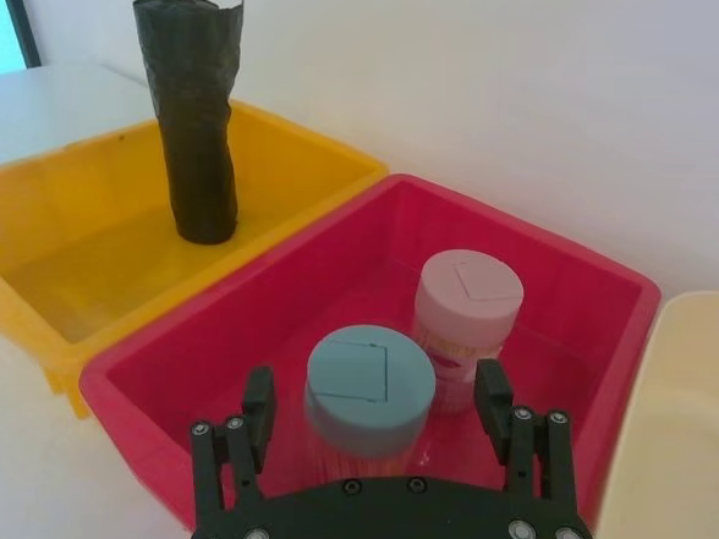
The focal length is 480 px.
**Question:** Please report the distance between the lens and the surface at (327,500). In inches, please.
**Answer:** 4.3 in

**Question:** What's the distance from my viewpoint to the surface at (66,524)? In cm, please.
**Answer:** 20.8 cm

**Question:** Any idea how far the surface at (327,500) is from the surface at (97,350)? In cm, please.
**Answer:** 13.5 cm

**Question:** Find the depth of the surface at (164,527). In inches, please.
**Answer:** 8.4 in

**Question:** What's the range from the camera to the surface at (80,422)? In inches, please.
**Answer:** 9.7 in

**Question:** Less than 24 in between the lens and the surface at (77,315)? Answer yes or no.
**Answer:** yes

